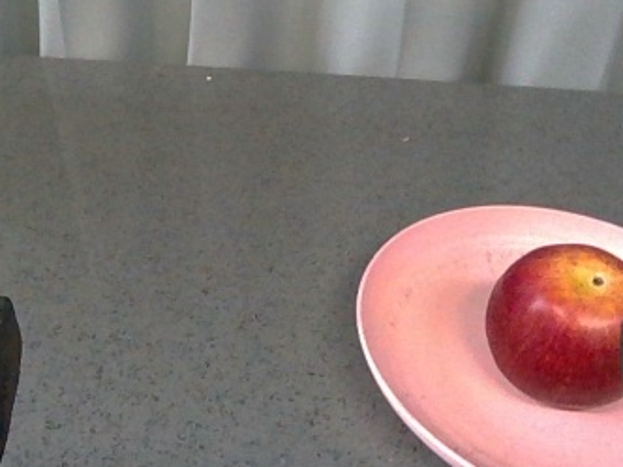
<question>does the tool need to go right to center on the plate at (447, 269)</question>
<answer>Yes</answer>
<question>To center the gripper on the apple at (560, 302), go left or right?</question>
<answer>right</answer>
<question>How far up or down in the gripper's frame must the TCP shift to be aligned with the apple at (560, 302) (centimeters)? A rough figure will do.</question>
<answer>down 16</answer>
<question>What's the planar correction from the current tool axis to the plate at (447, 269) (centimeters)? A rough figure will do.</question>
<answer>right 12; down 22</answer>
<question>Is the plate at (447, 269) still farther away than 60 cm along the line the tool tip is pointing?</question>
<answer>No</answer>
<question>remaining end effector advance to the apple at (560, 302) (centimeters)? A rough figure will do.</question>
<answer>20</answer>
